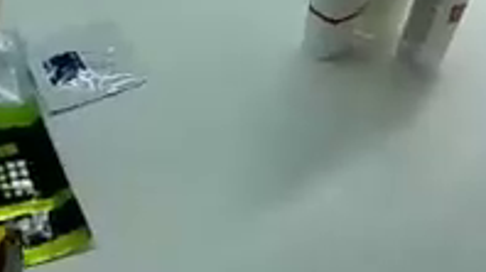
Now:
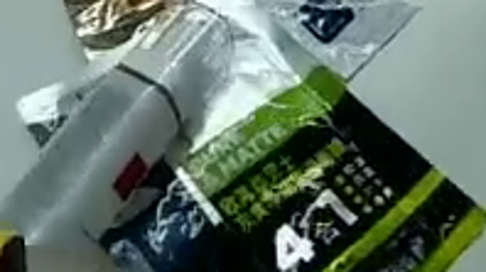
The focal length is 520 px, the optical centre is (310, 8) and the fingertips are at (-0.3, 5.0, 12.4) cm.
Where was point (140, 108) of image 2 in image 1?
out of view
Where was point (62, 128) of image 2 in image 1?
out of view
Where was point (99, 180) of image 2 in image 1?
out of view
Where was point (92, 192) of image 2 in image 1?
out of view
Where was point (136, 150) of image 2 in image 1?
out of view
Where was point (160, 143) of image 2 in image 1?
out of view
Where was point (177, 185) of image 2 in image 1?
out of view
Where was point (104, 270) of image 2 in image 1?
out of view
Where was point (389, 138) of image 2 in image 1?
[50, 157]
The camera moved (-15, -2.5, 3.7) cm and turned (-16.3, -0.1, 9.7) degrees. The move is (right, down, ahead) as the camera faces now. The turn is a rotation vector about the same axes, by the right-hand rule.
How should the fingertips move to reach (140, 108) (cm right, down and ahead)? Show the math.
In image 1: out of view, so can't triangulate
Depth ~ 16.9 cm
Right of the camera ~ -5.8 cm
Down from the camera ~ 3.4 cm
From the fingertips = (right, down, depth) - fingertips = (-5.8, 3.4, 16.9) - (-0.3, 5.0, 12.4) = (-5.5, -1.6, 4.5) cm
Between the fingers? no
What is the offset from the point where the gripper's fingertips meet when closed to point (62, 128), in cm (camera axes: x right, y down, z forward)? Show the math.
In image 1: out of view, so can't triangulate
Depth ~ 16.1 cm
Right of the camera ~ -8.5 cm
Down from the camera ~ 4.1 cm
From the fingertips = (right, down, depth) - fingertips = (-8.5, 4.1, 16.1) - (-0.3, 5.0, 12.4) = (-8.2, -0.9, 3.7) cm
Between the fingers? no
